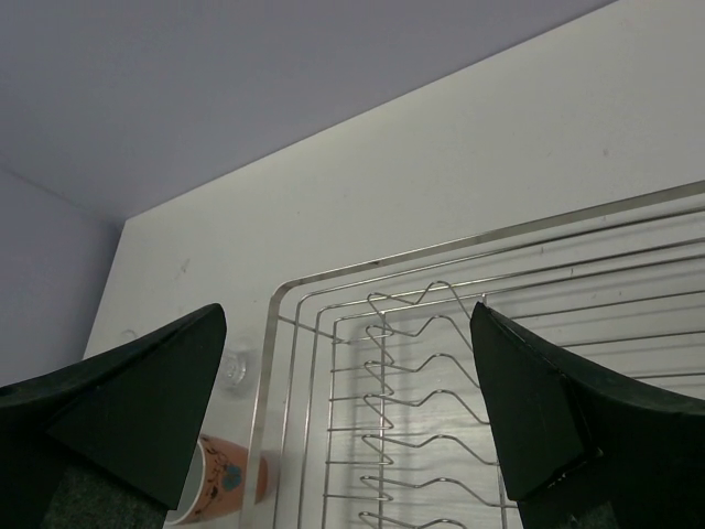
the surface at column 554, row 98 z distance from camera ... 48.9 cm
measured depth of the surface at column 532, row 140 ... 48.2 cm
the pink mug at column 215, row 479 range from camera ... 40.8 cm
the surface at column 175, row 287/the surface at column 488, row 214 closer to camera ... the surface at column 488, row 214
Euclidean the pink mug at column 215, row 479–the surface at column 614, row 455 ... 42.5 cm
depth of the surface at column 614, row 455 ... 6.5 cm
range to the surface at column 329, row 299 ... 54.4 cm
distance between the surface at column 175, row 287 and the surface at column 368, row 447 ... 46.1 cm
